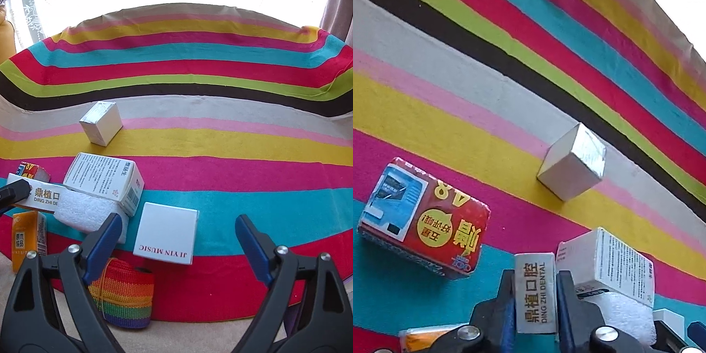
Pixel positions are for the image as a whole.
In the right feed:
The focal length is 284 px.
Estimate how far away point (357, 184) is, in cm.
12.9
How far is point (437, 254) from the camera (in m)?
0.117
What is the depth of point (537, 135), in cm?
23.7
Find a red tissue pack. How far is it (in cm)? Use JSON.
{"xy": [423, 220], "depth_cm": 11.8}
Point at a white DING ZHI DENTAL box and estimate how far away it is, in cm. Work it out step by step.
Pixel: (535, 293)
Opposite edges: (515, 294), (555, 293)
Span in pixels = sqrt((555 - 515)^2 + (294 - 293)^2) = 40 px
Physical span: about 1.6 cm
Depth = focal length * physical span / span in pixels = 284 * 1.6 / 40 = 11.4 cm
